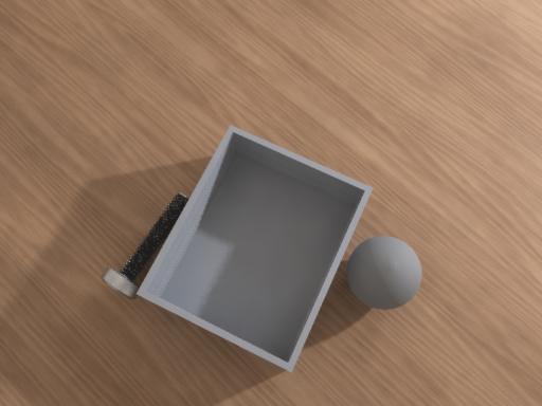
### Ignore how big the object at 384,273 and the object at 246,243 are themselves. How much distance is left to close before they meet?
0.005 m

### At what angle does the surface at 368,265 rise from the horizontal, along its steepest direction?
35°

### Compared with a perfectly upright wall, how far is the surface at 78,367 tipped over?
90°

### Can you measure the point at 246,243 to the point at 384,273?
0.084 m

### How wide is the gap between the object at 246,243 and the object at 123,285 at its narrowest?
0.004 m

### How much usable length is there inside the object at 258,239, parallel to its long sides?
0.097 m

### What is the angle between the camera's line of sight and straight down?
17°

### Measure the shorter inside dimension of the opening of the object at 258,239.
0.079 m

